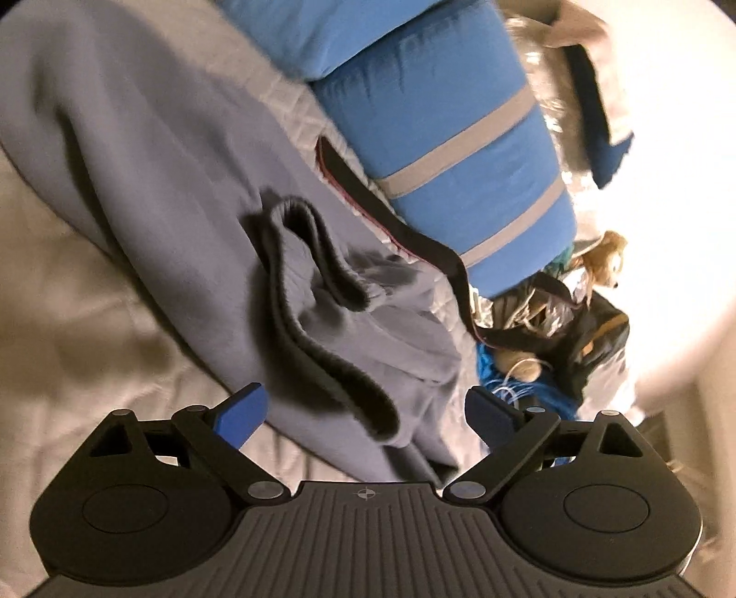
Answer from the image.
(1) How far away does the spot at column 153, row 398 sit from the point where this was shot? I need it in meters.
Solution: Maybe 0.138 m.
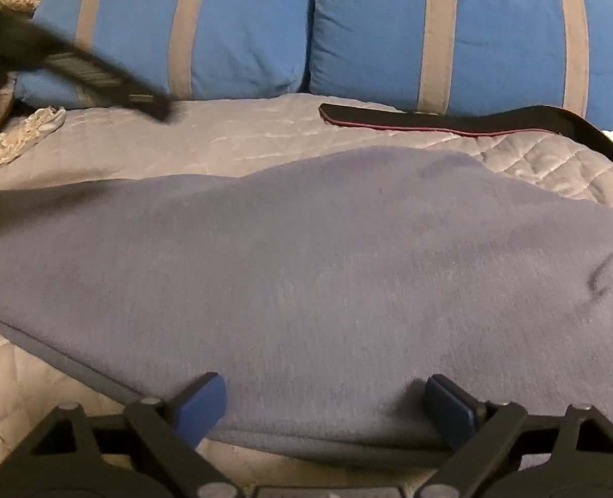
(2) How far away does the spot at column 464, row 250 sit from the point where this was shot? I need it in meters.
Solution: Maybe 0.207 m.
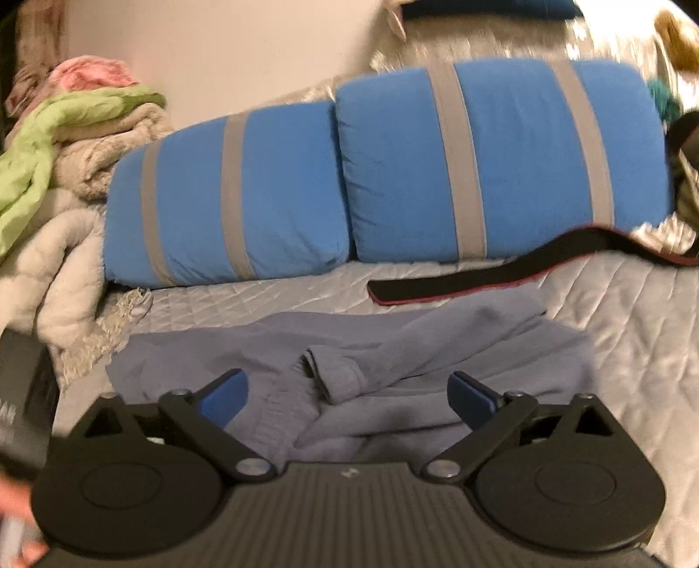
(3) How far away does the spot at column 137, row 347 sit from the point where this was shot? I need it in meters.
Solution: Maybe 0.456 m.
